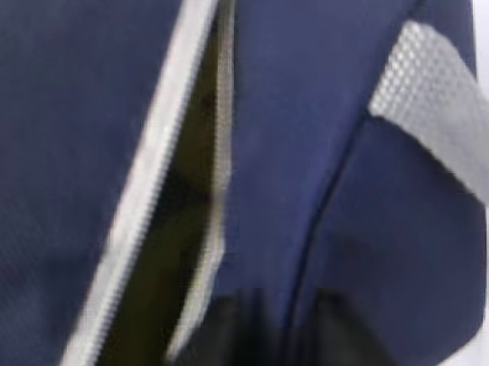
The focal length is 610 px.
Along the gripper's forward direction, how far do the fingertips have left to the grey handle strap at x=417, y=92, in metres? 0.015m.
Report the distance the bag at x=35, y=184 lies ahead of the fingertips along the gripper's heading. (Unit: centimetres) 3.0cm.
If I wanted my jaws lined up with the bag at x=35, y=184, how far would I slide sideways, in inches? Left 2.1in.
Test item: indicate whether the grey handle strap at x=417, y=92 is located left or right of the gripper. Right.
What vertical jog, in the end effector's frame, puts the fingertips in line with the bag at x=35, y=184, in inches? Up 0.8in.
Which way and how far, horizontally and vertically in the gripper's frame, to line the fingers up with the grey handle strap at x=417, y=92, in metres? Right 0.028m, up 0.045m.
